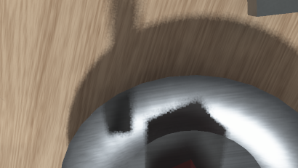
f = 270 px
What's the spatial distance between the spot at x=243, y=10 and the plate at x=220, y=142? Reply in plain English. Roughly 2.7in in a straight line.
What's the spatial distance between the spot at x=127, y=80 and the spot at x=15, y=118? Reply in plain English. Roughly 2.8in in a straight line.
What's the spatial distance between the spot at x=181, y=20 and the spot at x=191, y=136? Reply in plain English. Roughly 2.4in in a straight line.
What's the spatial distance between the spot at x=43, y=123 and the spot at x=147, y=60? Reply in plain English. Roughly 2.8in in a straight line.
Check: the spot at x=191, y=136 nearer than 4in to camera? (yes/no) No.
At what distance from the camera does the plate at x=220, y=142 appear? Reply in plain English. Somewhere near 5.6in.
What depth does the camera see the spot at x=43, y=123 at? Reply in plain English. 6.4in or so.
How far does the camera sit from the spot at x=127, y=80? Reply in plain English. About 5.8in from the camera.
